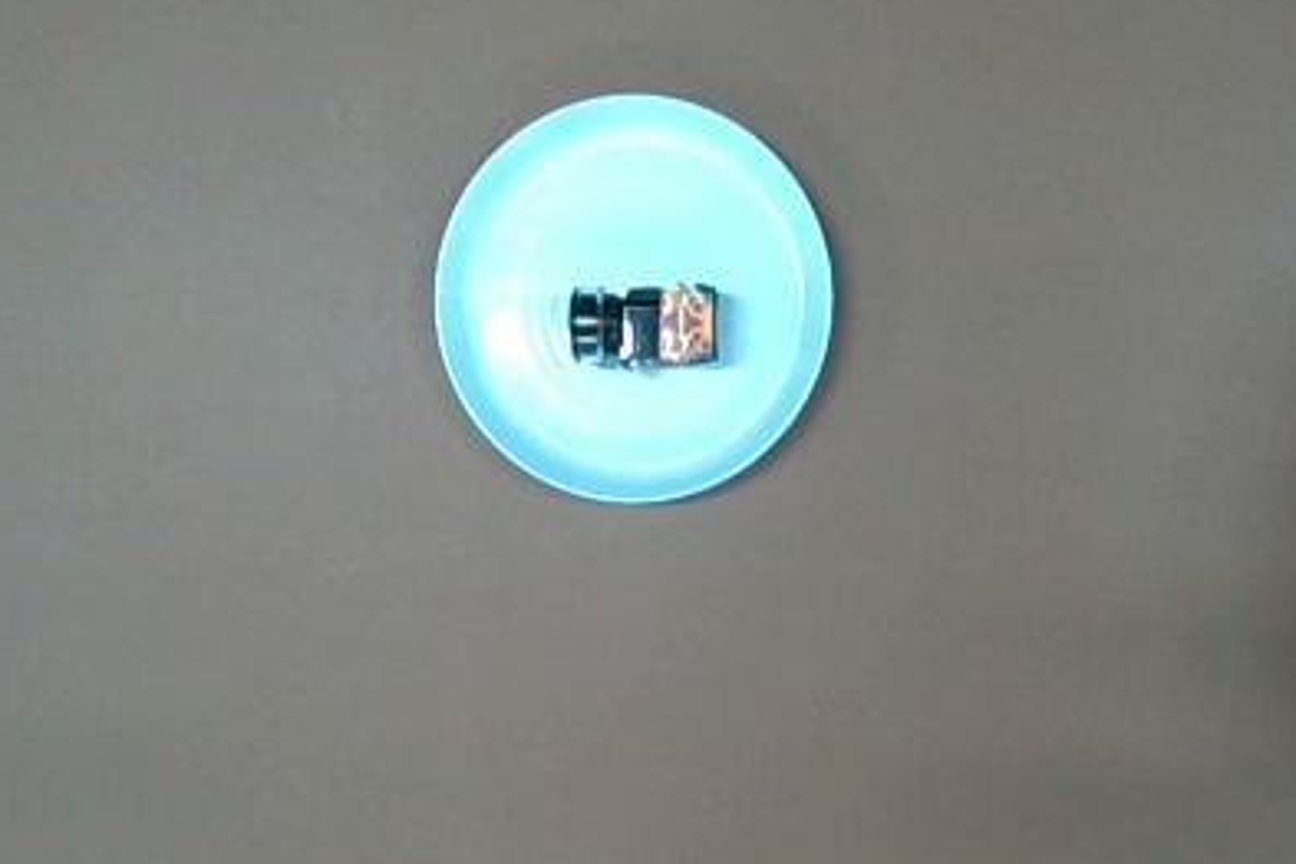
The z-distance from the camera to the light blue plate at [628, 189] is 59.3 cm.
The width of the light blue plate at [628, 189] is 18.4 cm.
